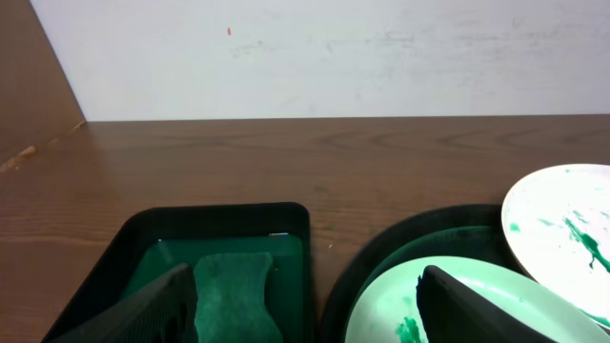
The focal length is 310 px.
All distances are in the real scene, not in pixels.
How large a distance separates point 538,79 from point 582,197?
1.081ft

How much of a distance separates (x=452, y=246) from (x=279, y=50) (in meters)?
0.427

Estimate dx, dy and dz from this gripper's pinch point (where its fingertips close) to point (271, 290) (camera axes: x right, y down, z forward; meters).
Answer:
(-0.032, 0.075, 0.188)

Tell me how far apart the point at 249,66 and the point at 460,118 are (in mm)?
410

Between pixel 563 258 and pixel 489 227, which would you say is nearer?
pixel 563 258

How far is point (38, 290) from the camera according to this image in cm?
30.2

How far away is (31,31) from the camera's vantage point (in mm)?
552

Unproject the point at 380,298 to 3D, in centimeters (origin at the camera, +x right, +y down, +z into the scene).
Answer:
(6.1, 10.5, 25.6)

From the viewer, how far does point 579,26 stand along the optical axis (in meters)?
0.500

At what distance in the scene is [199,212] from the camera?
333 mm

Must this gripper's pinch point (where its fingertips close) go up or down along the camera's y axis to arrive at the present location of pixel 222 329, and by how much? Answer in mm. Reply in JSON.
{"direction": "down", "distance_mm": 84}

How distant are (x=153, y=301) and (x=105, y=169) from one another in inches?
20.30

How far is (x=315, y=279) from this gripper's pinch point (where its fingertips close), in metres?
0.214

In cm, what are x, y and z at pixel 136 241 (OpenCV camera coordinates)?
(-18.2, 7.4, 32.8)

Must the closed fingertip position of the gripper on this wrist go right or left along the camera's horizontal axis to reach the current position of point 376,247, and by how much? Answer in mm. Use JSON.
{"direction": "right", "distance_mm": 69}

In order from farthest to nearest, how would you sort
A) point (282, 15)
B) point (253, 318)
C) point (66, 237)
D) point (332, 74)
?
point (332, 74)
point (282, 15)
point (66, 237)
point (253, 318)

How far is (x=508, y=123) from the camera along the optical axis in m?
0.556

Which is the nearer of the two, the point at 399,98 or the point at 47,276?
the point at 47,276

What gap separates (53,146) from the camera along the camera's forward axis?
0.581 metres

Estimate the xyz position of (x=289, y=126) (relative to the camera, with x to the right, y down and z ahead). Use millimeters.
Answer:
(-34, -88, 598)

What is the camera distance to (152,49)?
0.572 meters

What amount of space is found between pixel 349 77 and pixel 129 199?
412 mm

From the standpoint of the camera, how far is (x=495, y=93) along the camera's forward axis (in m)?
0.565

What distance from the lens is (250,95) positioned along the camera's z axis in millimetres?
607

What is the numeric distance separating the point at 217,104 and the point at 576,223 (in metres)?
0.578

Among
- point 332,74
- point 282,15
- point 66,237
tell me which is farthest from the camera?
point 332,74

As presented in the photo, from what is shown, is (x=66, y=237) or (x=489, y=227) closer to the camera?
(x=489, y=227)
